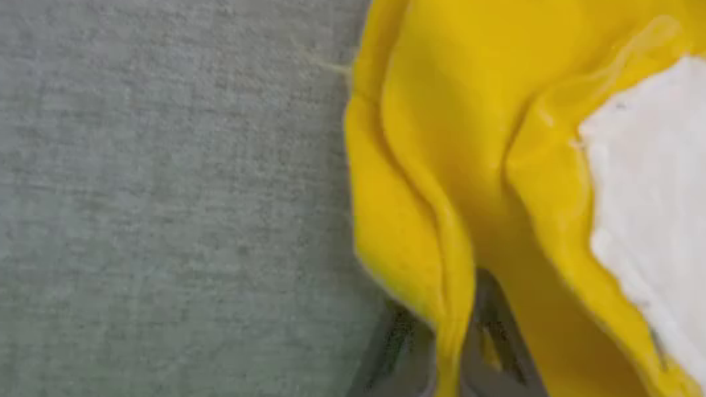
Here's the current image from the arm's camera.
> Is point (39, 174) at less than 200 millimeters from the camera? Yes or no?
yes
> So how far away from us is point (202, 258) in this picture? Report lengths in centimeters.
9.8 centimeters
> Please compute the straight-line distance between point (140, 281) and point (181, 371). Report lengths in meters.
0.014 meters
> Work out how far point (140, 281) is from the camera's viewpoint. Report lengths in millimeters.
96 millimeters
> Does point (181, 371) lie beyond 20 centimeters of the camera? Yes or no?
no
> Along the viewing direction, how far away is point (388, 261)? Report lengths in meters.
0.090 meters
